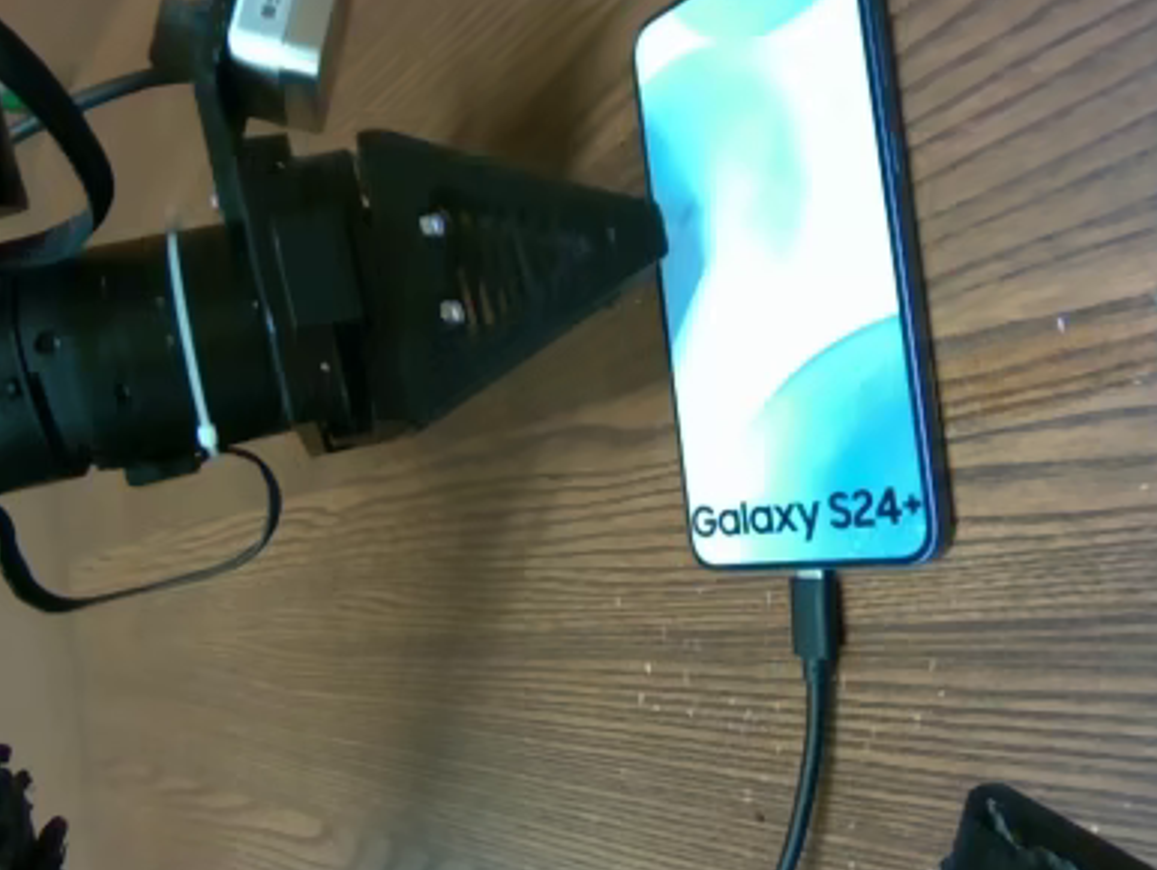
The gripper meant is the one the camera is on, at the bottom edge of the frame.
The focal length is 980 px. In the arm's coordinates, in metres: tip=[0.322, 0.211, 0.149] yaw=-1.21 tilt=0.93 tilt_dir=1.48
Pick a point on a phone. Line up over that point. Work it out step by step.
Phone: at (768, 70)
Going straight down, the gripper lands at: (1125, 615)
Gap right in the image ≈ -0.085 m
Gap up in the image ≈ 0.127 m
Image right, in the arm's axes = (cos(yaw), sin(yaw)) = (cos(-1.21), sin(-1.21)) = (0.353, -0.936)
Image up, in the arm's axes = (-sin(yaw), cos(yaw)) = (0.936, 0.353)
Move = gap right * image right + gap up * image up = -0.085 * (0.353, -0.936) + 0.127 * (0.936, 0.353) = (0.089, 0.124) m
New position = tip + move = (0.322, 0.211) + (0.089, 0.124) = (0.411, 0.335) m
Length of the move = sqrt(0.089^2 + 0.124^2) = 0.153 m
Lined up to begin with (within 0.02 m)? 0.153 >= 0.02, so no
